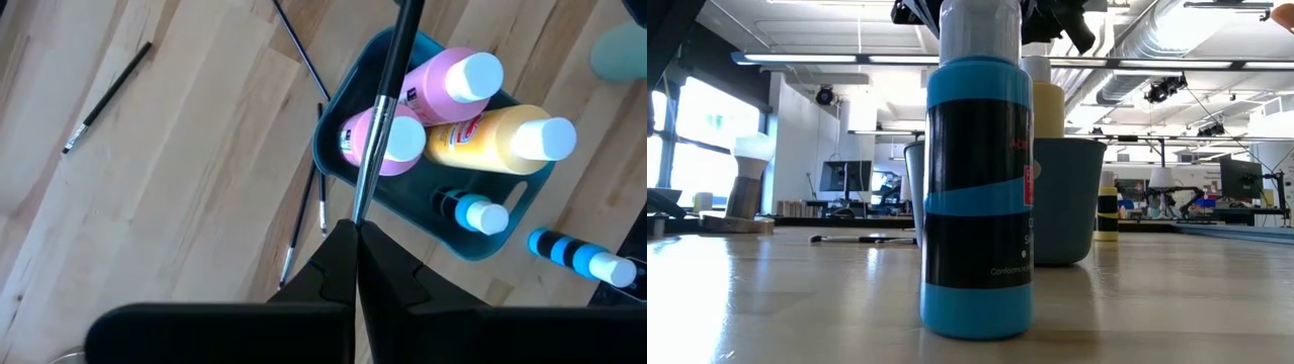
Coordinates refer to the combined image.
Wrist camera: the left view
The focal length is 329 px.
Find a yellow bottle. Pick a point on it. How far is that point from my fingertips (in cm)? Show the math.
Where the fingertips would meet: pixel (355, 241), depth ≈ 11.0 cm
Yellow bottle: pixel (495, 142), depth ≈ 23.0 cm
Ahead = object depth - fingertip depth = 23.0 - 11.0 = 12.0 cm
Right of the fingertips ≈ 11.1 cm
Down from the fingertips ≈ -4.9 cm
Straight-line distance = √(ahead² + right² + down²) = √(12.0² + 11.1² + (-4.9)²) = 17.1 cm
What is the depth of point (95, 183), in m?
0.336
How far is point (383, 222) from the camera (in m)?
0.372
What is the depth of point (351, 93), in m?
0.312
